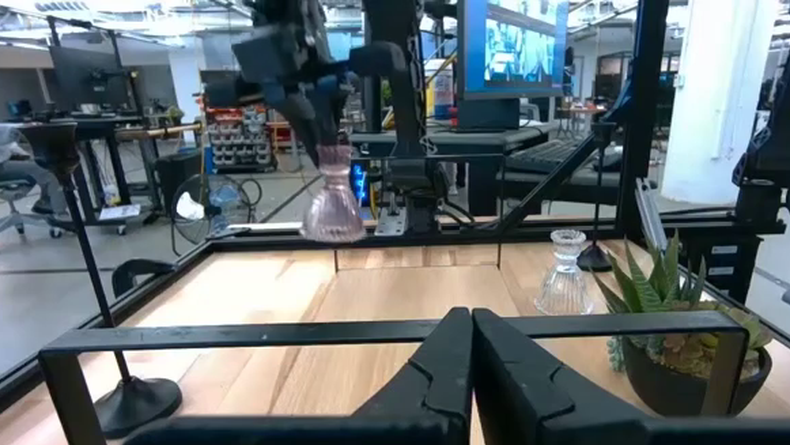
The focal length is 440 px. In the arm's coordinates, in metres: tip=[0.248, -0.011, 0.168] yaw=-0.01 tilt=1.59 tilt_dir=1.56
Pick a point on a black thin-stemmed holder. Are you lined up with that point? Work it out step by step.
Black thin-stemmed holder: at (144, 400)
Going straight down, the gripper lands: below the picture
Offset right in the picture ~ -0.240 m
Offset up in the picture ~ 0.188 m
Picture right, in the arm's axes = (cos(yaw), sin(yaw)) = (cos(-0.01), sin(-0.01)) = (1.000, -0.010)
Picture up, in the arm's axes = (-sin(yaw), cos(yaw)) = (0.010, 1.000)
Move = offset right * picture right + offset up * picture up = -0.240 * (1.000, -0.010) + 0.188 * (0.010, 1.000) = (-0.238, 0.190) m
New position = tip + move = (0.248, -0.011) + (-0.238, 0.190) = (0.010, 0.179) m
Distance to move = sqrt((-0.238)**2 + 0.190**2) = 0.305 m
Lined up (within 0.02 m)? 0.305 >= 0.02, so no
